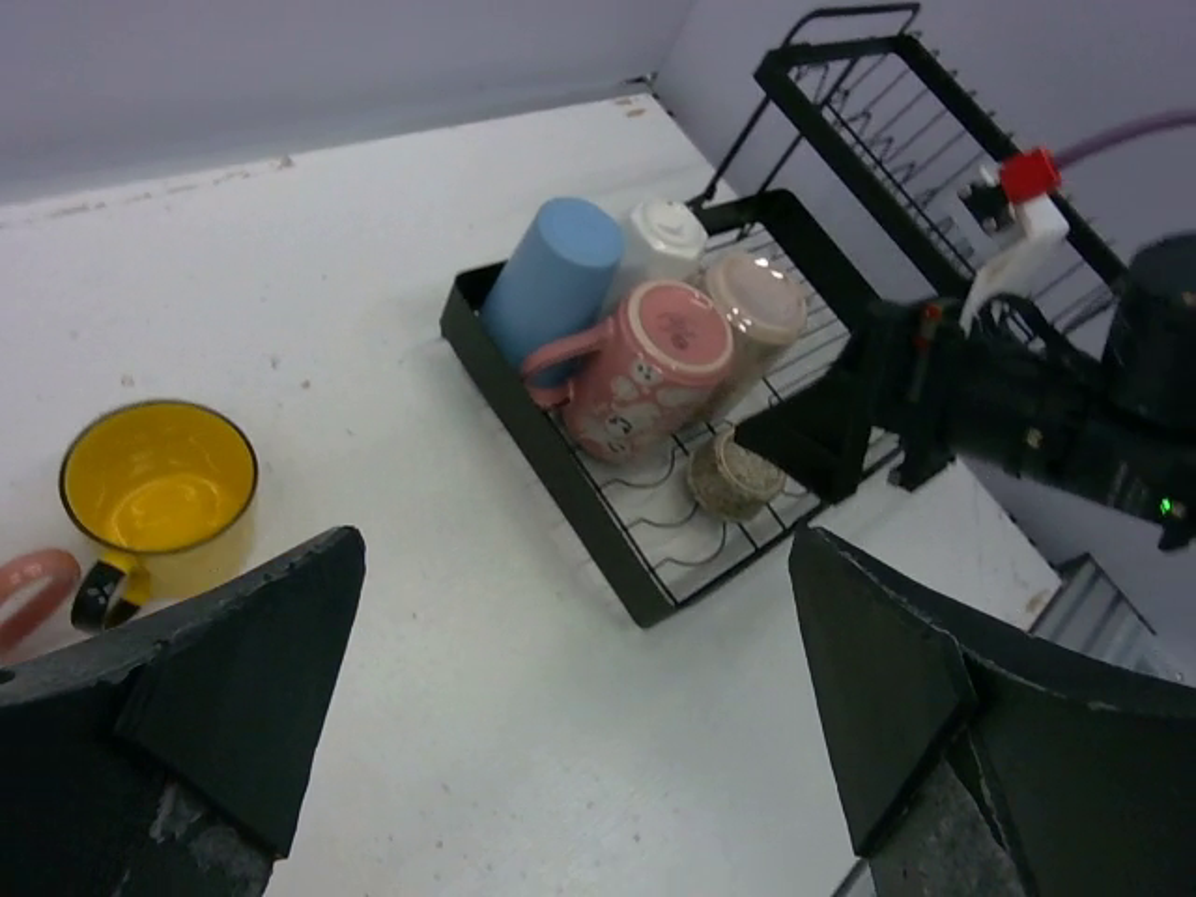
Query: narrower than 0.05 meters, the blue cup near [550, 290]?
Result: no
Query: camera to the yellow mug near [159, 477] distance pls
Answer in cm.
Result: approx. 41.9 centimeters
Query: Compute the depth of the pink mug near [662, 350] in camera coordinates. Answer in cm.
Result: approx. 45.8 centimeters
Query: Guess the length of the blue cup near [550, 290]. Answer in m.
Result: approx. 0.121 meters
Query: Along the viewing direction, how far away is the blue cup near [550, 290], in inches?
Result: approx. 18.6 inches
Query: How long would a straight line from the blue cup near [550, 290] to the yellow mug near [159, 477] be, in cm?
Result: approx. 25.9 centimeters
